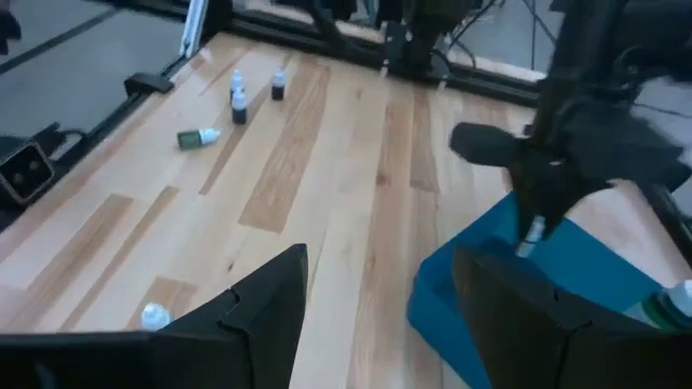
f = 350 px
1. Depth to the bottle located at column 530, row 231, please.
Approximately 13.3 inches.
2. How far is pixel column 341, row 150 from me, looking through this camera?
That's 18.3 inches.
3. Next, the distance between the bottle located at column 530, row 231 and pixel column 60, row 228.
Estimated: 17.3 inches.
